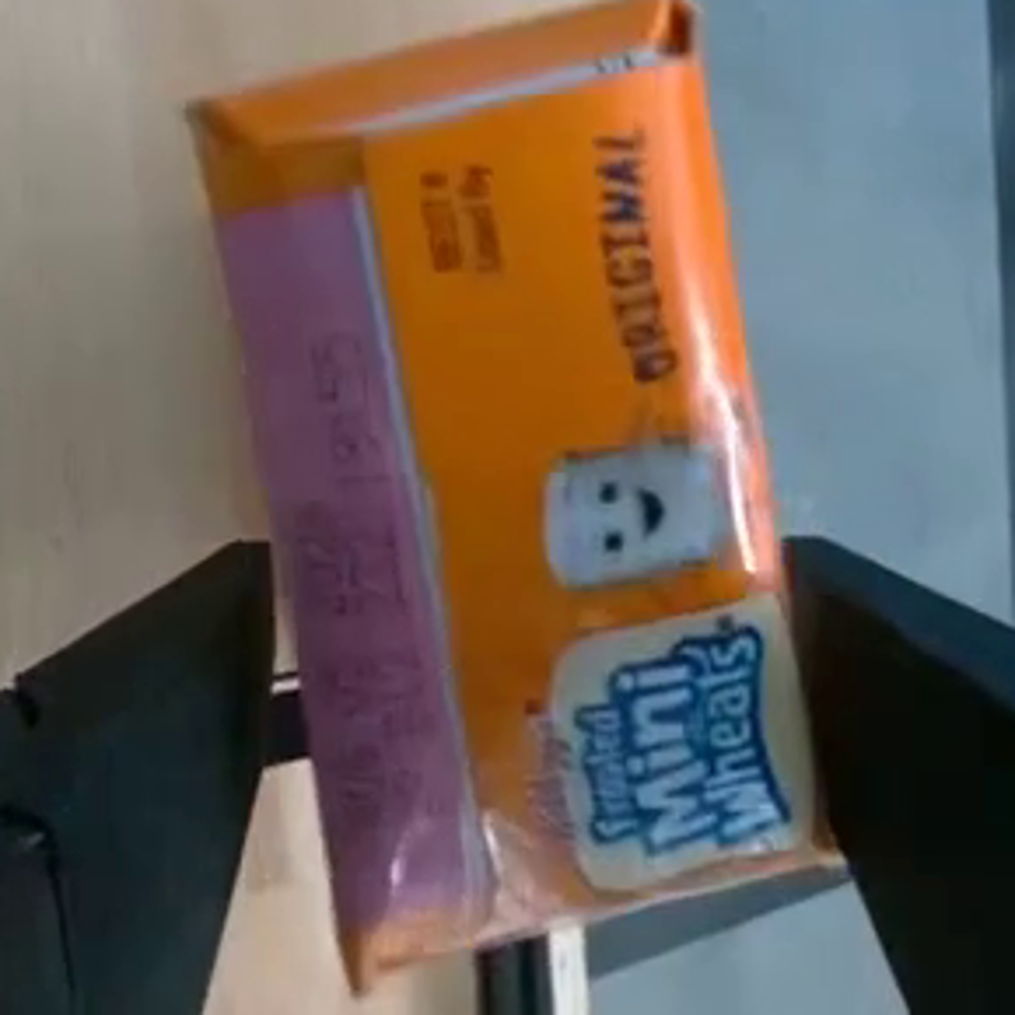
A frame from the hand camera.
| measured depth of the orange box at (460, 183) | 86 mm |
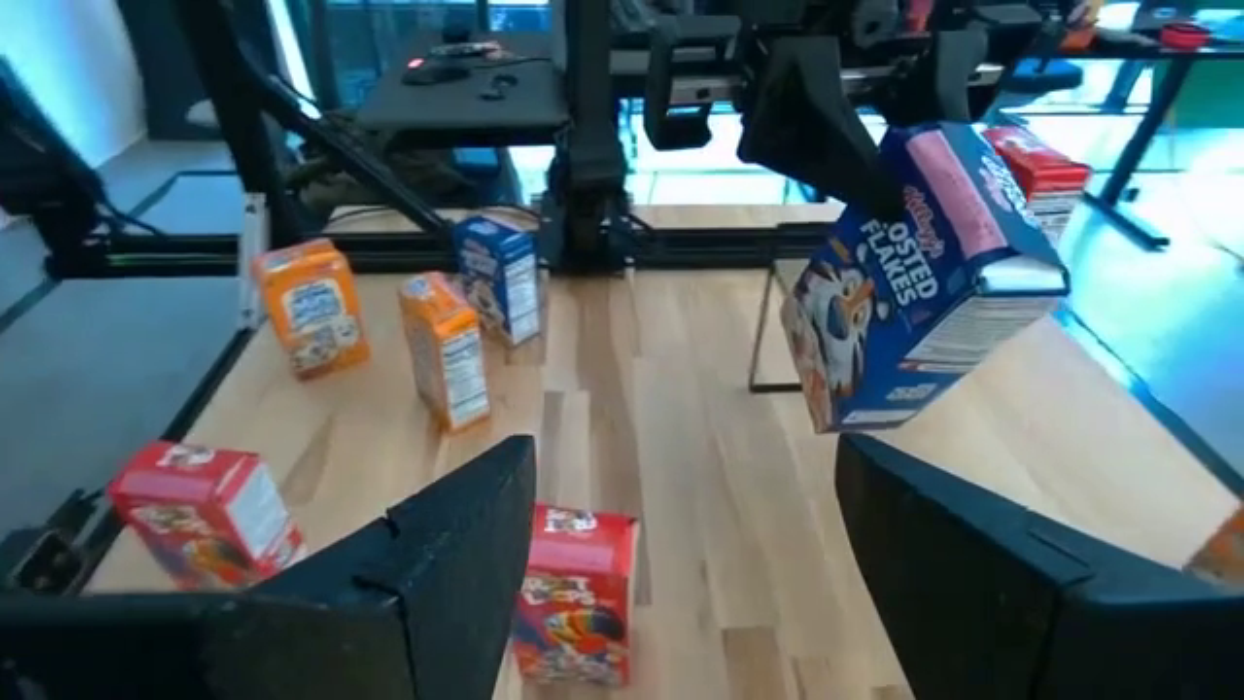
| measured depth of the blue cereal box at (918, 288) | 226 mm |
